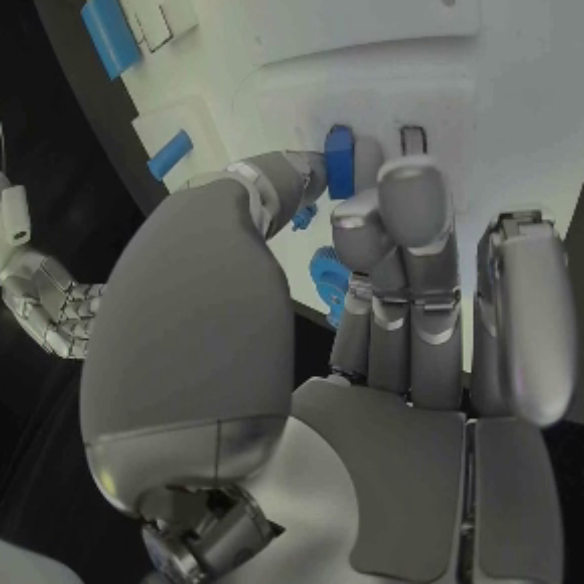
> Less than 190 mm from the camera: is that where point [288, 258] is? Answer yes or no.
No
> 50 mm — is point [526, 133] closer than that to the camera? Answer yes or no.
No
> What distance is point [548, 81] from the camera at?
55 mm
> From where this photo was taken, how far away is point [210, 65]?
148 mm
